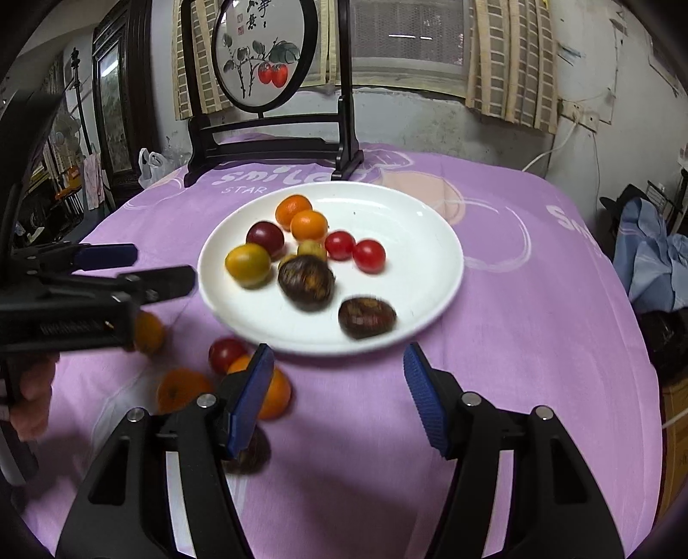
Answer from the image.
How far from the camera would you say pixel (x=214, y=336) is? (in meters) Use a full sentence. Along the camera's viewing axis, pixel (x=214, y=336) is 0.205 meters out.
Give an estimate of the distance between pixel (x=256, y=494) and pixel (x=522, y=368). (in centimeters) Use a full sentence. From pixel (x=256, y=494) to pixel (x=522, y=368) it is 20.9 centimeters.
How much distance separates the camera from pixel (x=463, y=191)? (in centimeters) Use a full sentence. Pixel (x=463, y=191) lies at roughly 35.1 centimeters from the camera.
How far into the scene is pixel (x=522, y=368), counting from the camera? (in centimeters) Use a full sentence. The camera sees pixel (x=522, y=368) at a depth of 16.3 centimeters.
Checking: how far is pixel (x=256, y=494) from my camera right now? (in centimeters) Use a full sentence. Looking through the camera, pixel (x=256, y=494) is about 11.7 centimeters away.
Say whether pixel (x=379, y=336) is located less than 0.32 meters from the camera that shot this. yes
